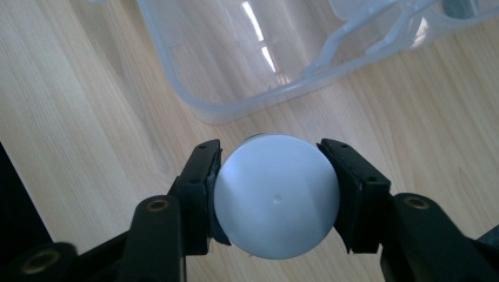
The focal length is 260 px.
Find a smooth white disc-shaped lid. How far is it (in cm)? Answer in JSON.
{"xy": [278, 189], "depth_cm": 7.3}
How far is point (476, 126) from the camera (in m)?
0.301
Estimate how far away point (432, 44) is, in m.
0.301
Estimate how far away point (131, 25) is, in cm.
25.4
